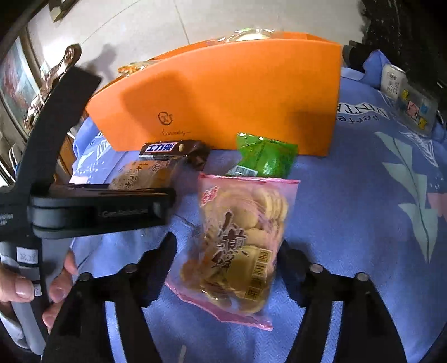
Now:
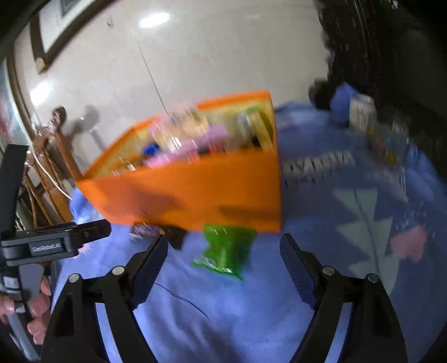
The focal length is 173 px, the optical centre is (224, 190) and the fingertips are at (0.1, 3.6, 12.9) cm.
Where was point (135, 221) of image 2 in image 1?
[150, 142]
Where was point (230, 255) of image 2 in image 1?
[269, 166]
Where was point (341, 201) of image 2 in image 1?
[383, 143]
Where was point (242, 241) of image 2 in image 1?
[285, 153]
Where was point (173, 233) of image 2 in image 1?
[195, 148]
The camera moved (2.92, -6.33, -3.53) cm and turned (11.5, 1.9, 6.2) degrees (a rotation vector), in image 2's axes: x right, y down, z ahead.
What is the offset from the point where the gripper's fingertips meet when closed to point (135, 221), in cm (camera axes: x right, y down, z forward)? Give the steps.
In image 1: (150, 142)
Lens distortion: too large to triangulate
Depth by eye ≈ 25.2 cm
Right of the camera ≈ -14.5 cm
Down from the camera ≈ 5.1 cm
From the fingertips = (right, down, depth) − fingertips = (-14.5, 5.1, 25.2) − (0.1, 3.6, 12.9) = (-14.6, 1.5, 12.3) cm
Would closing now pinch that exact spot? no
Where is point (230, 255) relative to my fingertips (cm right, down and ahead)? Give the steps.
In image 1: (269, 166)
Lens distortion: too large to triangulate
Depth by eye ≈ 17.3 cm
Right of the camera ≈ 0.6 cm
Down from the camera ≈ 6.9 cm
From the fingertips = (right, down, depth) − fingertips = (0.6, 6.9, 17.3) − (0.1, 3.6, 12.9) = (0.5, 3.3, 4.4) cm
Would closing now pinch that exact spot? no
